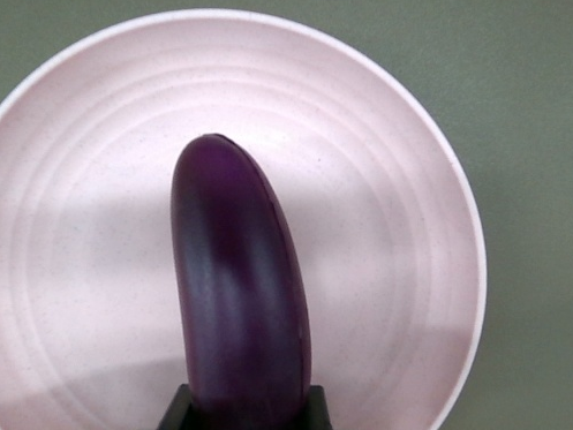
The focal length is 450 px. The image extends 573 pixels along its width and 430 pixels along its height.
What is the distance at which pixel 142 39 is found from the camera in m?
0.159

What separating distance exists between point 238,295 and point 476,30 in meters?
0.149

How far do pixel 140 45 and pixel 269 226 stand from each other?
84 millimetres

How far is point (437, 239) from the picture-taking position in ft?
0.579

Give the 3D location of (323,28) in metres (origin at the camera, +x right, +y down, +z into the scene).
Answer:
(0.015, -0.075, 0.185)

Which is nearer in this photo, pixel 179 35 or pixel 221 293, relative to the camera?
pixel 221 293

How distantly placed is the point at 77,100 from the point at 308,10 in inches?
3.79

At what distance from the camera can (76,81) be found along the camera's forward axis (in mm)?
159

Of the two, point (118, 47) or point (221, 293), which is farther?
point (118, 47)

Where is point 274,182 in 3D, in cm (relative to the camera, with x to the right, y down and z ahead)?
(-0.5, -1.2, 17.9)

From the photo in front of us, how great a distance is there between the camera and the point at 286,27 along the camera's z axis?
0.518 ft

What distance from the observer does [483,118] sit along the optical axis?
0.190 meters

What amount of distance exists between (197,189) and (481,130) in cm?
12.8

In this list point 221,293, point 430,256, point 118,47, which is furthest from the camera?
point 430,256

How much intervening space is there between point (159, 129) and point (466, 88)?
0.414ft

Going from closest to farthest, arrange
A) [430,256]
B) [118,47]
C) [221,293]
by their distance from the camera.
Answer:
[221,293], [118,47], [430,256]

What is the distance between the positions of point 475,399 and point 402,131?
0.124 meters

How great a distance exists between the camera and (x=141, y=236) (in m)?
0.177

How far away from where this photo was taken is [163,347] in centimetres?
18.0

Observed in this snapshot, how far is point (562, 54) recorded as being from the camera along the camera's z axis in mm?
191

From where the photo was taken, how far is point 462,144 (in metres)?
0.190

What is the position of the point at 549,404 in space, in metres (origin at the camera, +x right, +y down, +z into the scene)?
(0.120, 0.086, 0.200)

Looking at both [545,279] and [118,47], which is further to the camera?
[545,279]
